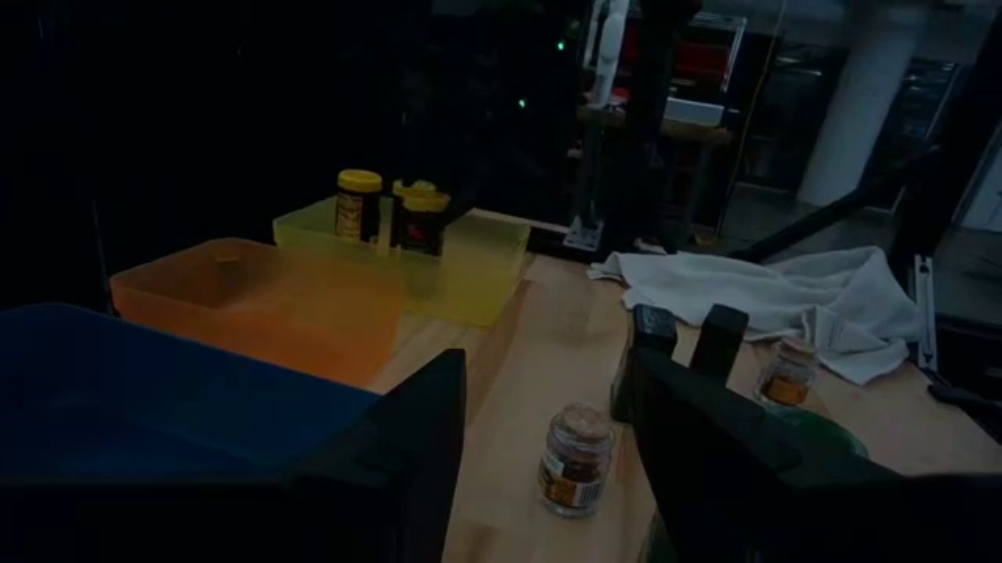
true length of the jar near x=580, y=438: 71 millimeters
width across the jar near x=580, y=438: 41 millimeters
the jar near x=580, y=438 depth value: 301 millimeters
